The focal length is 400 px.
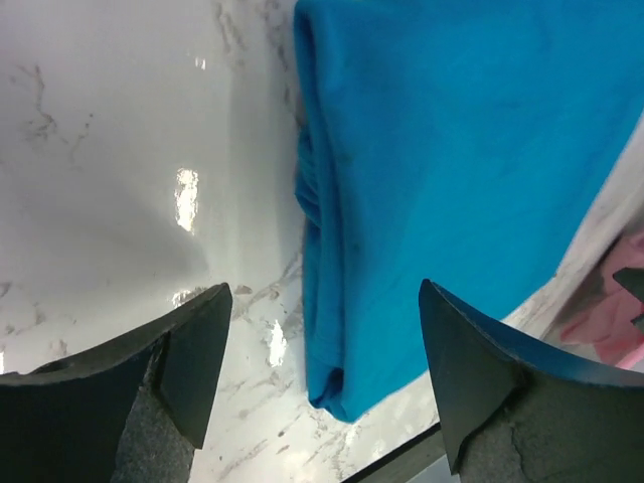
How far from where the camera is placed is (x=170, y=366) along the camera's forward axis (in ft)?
0.30

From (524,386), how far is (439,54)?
0.12 m

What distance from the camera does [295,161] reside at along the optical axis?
152mm

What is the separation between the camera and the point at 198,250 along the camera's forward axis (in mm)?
150

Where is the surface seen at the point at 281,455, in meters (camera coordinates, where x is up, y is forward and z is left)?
(-0.159, 0.293, 0.035)

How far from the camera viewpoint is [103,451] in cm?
6.7

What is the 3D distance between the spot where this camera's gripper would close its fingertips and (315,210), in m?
0.03

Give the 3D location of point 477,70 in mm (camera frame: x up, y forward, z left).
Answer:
(68, 154, -59)

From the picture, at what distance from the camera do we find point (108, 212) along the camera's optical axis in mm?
123

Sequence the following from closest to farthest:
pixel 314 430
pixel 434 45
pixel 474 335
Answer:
pixel 474 335 → pixel 434 45 → pixel 314 430

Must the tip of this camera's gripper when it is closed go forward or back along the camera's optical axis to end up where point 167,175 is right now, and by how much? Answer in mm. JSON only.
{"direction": "back", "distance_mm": 22}

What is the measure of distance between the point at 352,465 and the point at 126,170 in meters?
0.39

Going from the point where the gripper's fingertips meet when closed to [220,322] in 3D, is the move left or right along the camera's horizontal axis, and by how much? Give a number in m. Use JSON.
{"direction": "left", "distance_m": 0.035}

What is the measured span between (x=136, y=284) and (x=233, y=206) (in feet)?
0.15

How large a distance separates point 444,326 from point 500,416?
0.130 feet

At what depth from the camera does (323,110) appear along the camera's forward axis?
0.13 m

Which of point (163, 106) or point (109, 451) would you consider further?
point (163, 106)

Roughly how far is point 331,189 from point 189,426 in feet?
0.29

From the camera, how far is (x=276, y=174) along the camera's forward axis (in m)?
0.15

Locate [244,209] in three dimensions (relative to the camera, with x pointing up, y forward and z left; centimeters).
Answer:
(1.3, 15.2, 3.2)

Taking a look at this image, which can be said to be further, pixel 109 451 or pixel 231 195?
pixel 231 195

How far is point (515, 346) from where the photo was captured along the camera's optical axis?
3.37 inches

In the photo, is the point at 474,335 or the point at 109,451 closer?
the point at 109,451

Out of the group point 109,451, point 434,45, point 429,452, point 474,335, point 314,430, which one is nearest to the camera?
point 109,451

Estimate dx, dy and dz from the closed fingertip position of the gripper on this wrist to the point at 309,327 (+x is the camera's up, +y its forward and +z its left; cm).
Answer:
(-2.6, 6.1, 0.8)

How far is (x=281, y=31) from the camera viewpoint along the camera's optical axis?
0.12m

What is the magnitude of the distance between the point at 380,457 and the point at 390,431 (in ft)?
0.19
